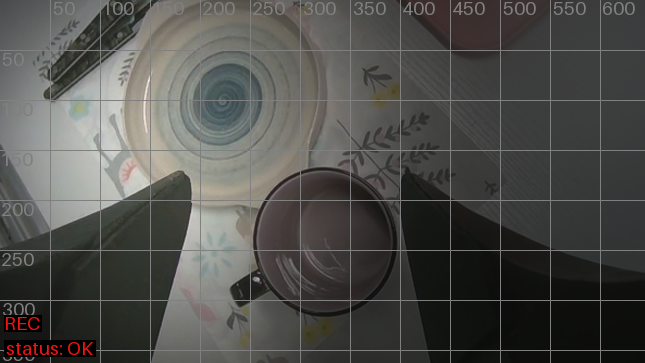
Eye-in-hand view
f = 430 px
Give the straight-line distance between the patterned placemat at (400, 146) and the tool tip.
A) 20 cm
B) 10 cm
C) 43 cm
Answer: A) 20 cm
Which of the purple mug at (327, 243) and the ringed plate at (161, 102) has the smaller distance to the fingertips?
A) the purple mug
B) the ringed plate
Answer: A) the purple mug
